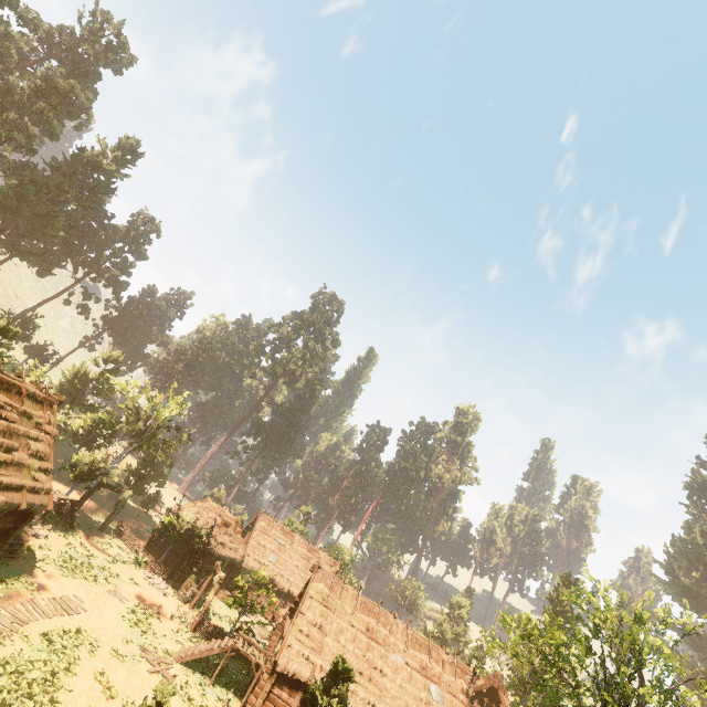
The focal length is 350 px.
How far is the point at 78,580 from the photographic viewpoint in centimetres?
2128

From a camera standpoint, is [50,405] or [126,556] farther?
[126,556]

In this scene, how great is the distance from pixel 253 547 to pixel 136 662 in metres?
20.9

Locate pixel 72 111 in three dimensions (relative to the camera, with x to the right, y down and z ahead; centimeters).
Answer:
(-3388, -2922, 4259)

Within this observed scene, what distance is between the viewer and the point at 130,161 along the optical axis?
50812 mm

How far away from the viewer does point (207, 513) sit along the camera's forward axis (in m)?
35.4

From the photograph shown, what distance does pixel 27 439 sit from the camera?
18594 mm

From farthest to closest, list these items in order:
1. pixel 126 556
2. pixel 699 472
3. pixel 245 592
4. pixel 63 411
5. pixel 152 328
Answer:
pixel 699 472, pixel 152 328, pixel 63 411, pixel 126 556, pixel 245 592

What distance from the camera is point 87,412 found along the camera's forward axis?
40188 mm

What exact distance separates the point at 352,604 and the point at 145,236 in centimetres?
6218

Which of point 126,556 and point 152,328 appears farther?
point 152,328

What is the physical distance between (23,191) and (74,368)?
2122 cm

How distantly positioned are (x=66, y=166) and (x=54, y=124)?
747 centimetres

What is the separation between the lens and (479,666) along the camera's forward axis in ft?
136

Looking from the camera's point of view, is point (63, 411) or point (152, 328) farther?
point (152, 328)

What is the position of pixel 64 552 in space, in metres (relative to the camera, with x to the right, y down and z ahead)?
(-19.10, 13.18, 23.38)

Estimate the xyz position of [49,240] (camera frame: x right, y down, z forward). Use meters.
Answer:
(-41.86, -15.58, 48.62)

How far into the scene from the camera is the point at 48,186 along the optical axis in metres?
43.4

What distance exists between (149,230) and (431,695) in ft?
226

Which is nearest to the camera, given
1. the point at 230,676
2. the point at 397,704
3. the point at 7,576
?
the point at 7,576

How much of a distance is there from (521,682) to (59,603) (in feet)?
138

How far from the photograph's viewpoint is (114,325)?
6309 centimetres

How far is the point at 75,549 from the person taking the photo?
24.9 m
